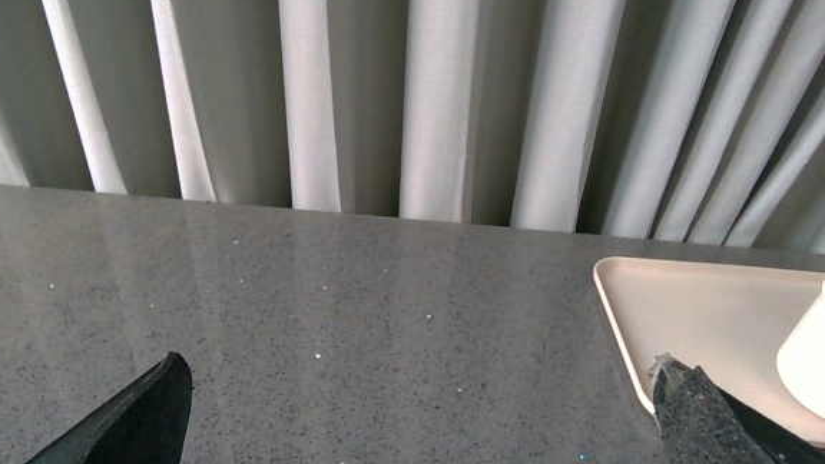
end effector approach offset of the mug seen at (808, 360) (meters): 0.230
end effector lateral offset to the mug seen at (808, 360) (meters; use signs: + is right): 0.303
